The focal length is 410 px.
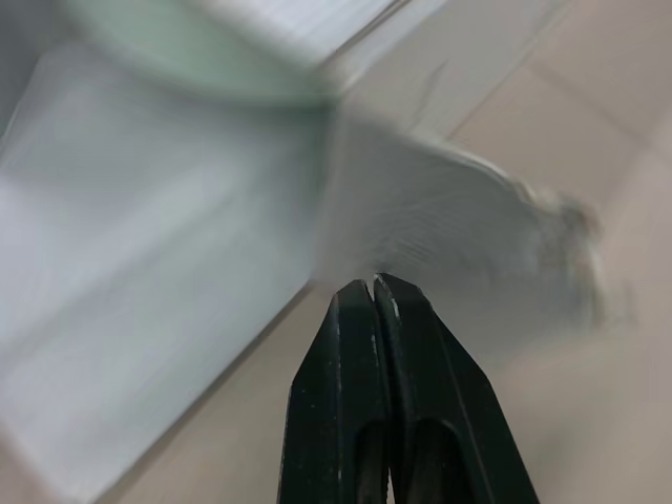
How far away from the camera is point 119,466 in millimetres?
115

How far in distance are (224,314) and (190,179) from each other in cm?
5.3

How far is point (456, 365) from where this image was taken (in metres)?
0.064

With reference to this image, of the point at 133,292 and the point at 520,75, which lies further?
the point at 520,75

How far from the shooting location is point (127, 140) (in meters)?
0.157

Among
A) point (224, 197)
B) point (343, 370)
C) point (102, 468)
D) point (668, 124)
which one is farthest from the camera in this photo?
point (668, 124)

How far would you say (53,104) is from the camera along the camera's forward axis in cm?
16.0

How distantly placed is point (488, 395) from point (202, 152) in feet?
0.436

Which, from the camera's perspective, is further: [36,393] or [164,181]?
[164,181]

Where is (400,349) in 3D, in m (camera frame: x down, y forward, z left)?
(0.015, 0.066, -0.011)

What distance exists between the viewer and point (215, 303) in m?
0.134

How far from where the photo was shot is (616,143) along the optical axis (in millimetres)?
173

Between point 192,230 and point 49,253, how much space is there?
47mm

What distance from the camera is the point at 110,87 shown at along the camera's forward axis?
166 millimetres

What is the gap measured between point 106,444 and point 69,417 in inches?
0.54

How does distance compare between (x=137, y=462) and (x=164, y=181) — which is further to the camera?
(x=164, y=181)

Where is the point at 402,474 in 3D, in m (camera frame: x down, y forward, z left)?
(0.032, 0.061, -0.010)

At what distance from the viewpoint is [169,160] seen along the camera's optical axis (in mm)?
154

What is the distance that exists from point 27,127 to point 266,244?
10.5 centimetres

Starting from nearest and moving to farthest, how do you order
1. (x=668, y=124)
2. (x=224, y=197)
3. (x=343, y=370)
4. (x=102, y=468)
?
(x=343, y=370)
(x=102, y=468)
(x=224, y=197)
(x=668, y=124)

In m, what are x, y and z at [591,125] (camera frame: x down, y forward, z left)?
(-0.056, 0.176, -0.112)

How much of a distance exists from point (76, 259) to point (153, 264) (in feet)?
0.085

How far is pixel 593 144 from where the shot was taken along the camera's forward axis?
0.171m
